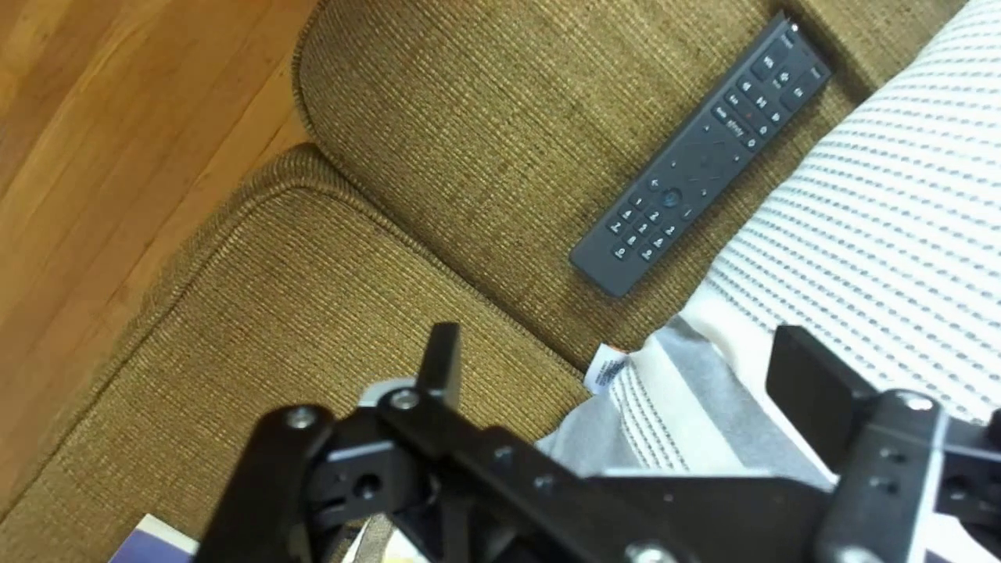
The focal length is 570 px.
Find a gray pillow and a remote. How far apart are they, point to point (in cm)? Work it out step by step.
Gray pillow: pixel (899, 211), depth ≈ 25.1 cm
Remote: pixel (704, 152), depth ≈ 32.4 cm
Gap in the image plane ≈ 7.3 cm
Depth gap = 32.4 − 25.1 = 7.3 cm
Distance = √(gap in the image plane² + depth gap²) = √(7.3² + 7.3²) = 10.3 cm
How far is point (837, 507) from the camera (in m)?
0.08
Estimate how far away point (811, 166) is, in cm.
31.5
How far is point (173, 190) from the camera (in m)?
0.86
